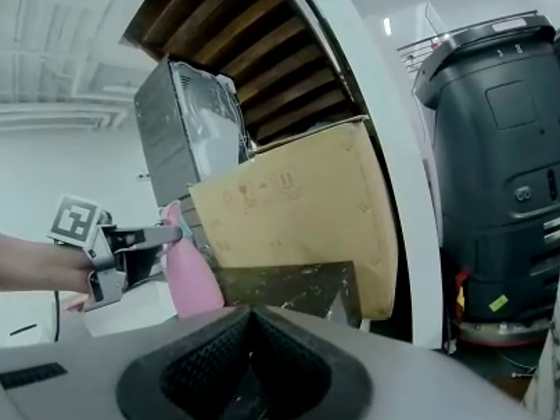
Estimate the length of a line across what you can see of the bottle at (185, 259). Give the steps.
Actual span ≈ 7.1 cm
Edge pixels: (163, 266), (202, 254)
Span in pixels = √((202 - 163)² + (266 - 254)²) = 41 px
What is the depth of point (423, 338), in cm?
48.6
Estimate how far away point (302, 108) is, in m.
2.237
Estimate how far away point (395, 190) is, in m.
0.504
